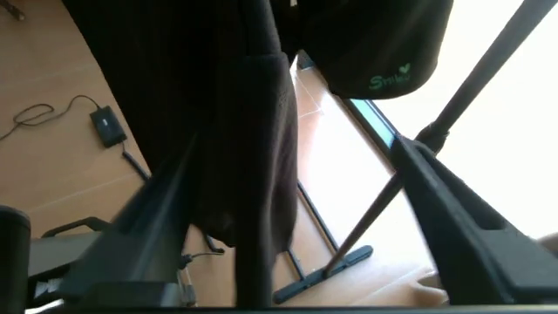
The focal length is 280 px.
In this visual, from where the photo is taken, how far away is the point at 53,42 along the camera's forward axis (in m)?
1.663

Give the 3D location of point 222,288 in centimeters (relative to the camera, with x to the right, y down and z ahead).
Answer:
(-19.1, 45.2, 96.6)

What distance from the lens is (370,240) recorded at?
1067 millimetres

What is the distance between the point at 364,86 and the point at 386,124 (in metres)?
0.777

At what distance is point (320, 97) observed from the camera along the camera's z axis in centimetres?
145.4

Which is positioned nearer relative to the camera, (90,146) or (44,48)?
(90,146)

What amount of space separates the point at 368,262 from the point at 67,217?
1181 millimetres

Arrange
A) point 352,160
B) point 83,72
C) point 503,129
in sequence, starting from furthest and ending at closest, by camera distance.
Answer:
point 83,72 > point 352,160 > point 503,129

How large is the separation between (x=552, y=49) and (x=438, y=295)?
830mm

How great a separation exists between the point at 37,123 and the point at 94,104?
0.878 ft

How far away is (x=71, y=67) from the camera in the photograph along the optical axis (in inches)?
61.19

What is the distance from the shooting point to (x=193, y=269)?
0.996 metres

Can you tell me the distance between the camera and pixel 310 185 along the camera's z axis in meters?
1.179

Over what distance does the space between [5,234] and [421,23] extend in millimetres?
712

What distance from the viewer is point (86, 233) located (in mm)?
843

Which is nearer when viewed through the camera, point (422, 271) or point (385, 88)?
point (385, 88)

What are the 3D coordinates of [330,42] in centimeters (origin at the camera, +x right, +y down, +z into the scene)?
(10.2, -22.2, 53.5)

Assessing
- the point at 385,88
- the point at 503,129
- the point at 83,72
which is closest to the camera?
the point at 385,88

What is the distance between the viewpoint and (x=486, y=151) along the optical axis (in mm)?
1050

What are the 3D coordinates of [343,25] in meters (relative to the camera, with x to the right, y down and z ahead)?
(0.116, -0.236, 0.497)

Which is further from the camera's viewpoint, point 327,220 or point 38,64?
point 38,64

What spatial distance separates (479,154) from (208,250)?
1101 millimetres

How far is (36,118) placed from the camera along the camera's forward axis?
1.356 meters
